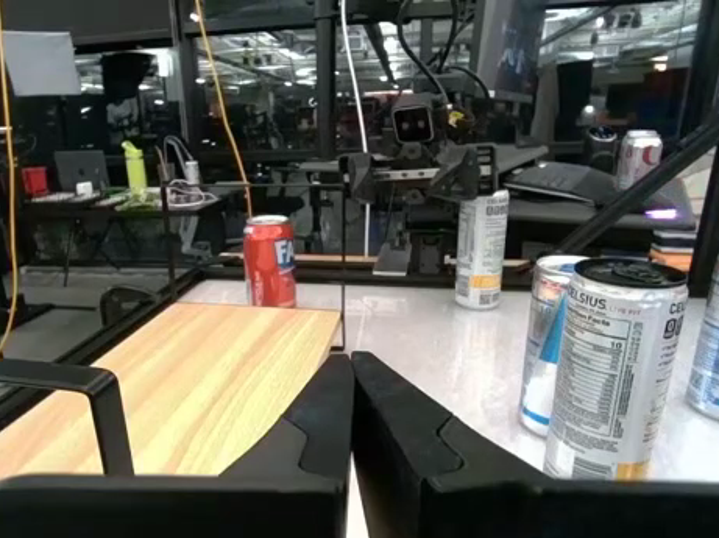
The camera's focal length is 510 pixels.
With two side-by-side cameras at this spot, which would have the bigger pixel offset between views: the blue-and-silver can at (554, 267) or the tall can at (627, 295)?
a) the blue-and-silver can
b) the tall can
b) the tall can
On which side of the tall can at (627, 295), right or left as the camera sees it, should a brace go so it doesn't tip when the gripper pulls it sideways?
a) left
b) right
a) left
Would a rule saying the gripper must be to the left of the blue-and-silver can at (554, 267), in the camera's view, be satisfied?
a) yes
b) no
a) yes
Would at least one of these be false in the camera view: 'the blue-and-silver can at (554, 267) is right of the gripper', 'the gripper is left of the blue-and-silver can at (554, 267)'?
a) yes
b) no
b) no
